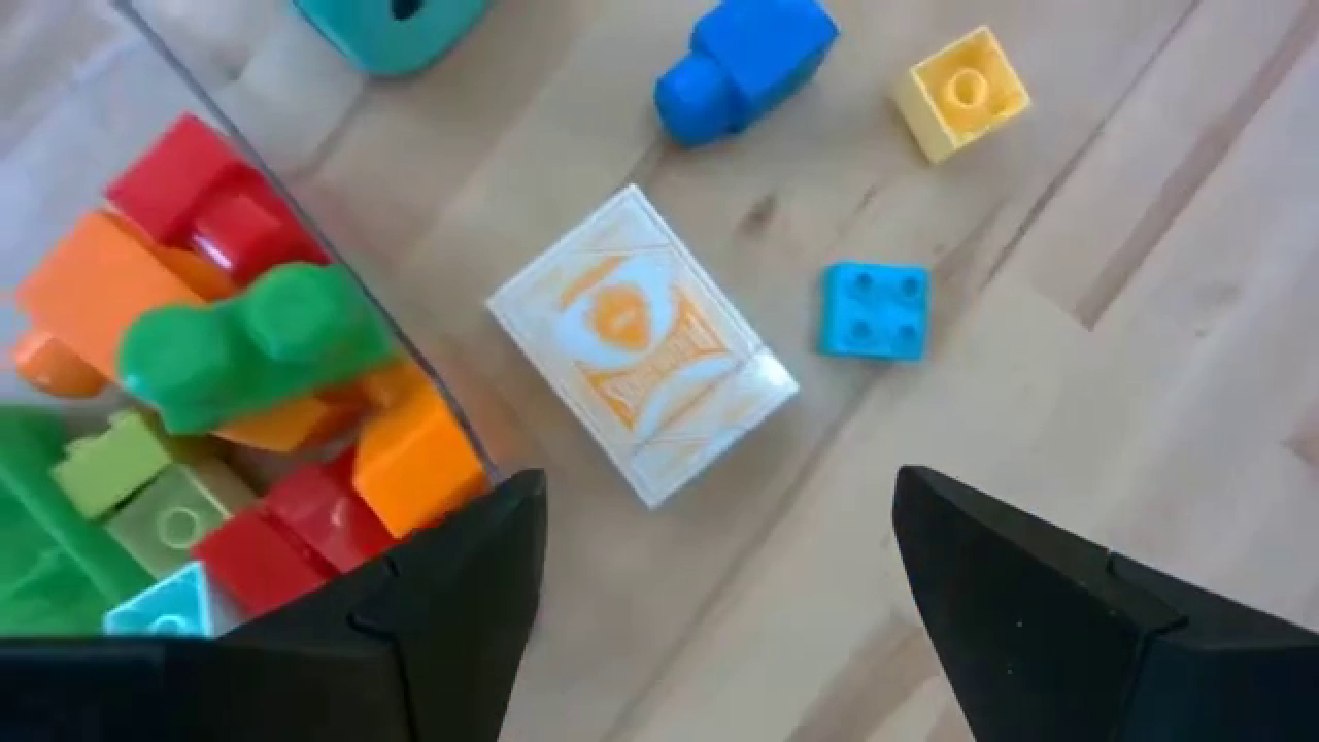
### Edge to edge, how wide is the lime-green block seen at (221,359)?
around 1.2 inches

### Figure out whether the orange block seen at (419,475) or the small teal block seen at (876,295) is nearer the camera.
the orange block

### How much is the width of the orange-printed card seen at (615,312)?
around 2.5 inches

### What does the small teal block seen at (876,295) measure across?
around 1.4 inches

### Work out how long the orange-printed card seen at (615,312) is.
around 3.5 inches

